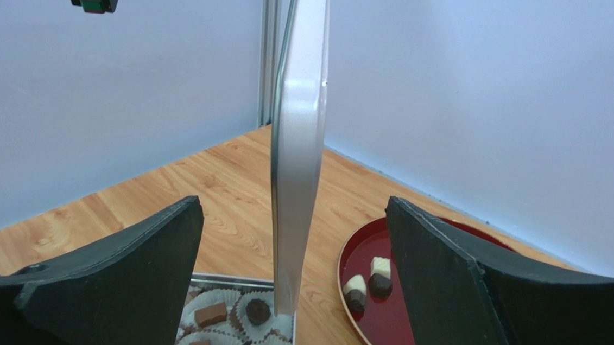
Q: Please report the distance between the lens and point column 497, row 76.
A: It's about 56.1 centimeters away.
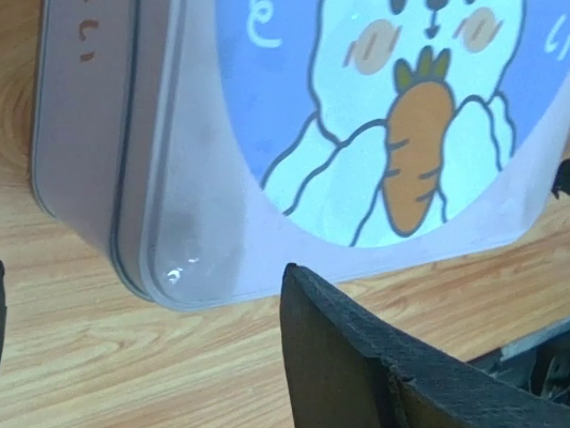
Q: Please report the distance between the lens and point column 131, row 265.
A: It's about 16.0 centimeters away.
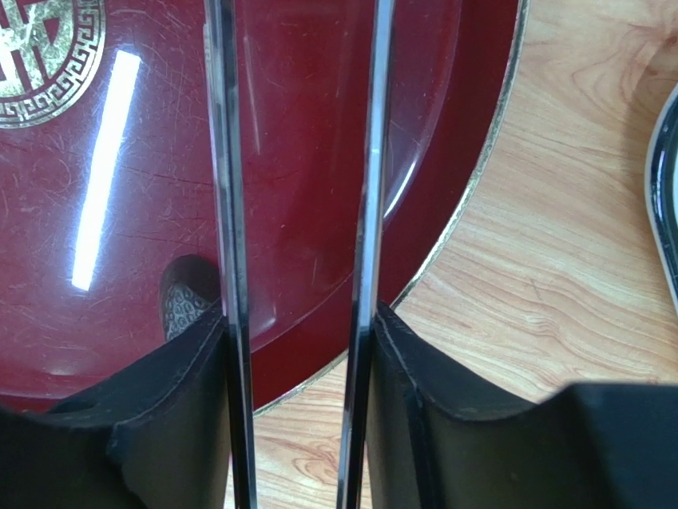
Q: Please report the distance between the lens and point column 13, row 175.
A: It's about 16.1 centimeters away.
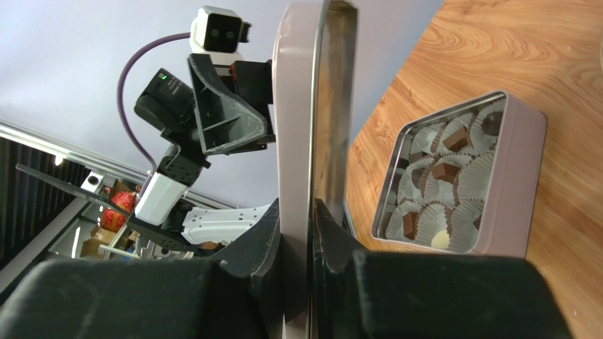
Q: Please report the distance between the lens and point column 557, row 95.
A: It's about 31.7 centimeters away.
